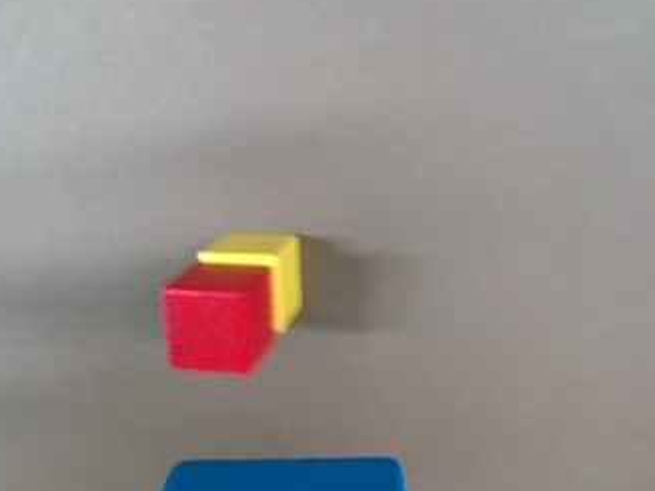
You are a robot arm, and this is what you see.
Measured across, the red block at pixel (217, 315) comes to 0.057 m.
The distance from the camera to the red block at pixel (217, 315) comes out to 0.417 m.
